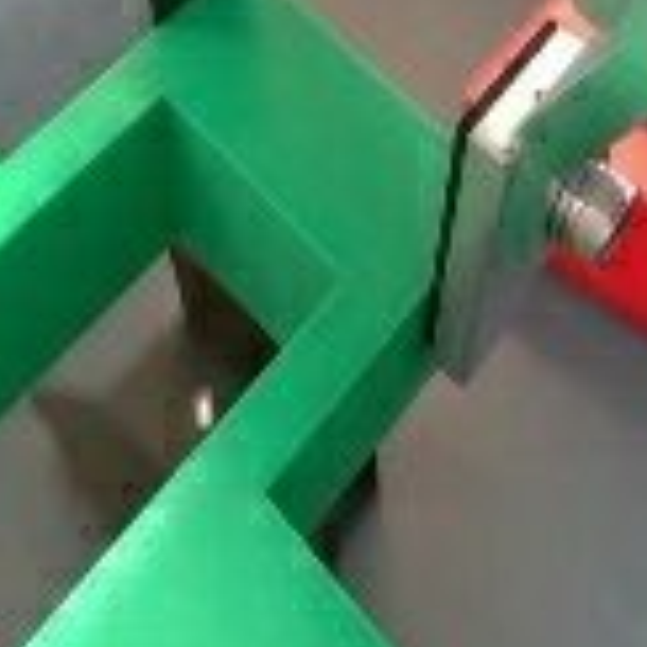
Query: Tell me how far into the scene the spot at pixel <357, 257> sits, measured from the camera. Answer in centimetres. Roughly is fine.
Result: About 14 centimetres
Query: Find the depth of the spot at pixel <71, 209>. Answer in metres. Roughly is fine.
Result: About 0.15 metres
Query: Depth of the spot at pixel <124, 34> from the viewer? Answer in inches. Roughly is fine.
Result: About 20 inches
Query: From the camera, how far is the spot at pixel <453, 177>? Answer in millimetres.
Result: About 123 millimetres
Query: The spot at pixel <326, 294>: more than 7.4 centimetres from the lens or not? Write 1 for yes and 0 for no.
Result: 1
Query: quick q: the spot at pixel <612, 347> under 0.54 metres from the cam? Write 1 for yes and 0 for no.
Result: 1
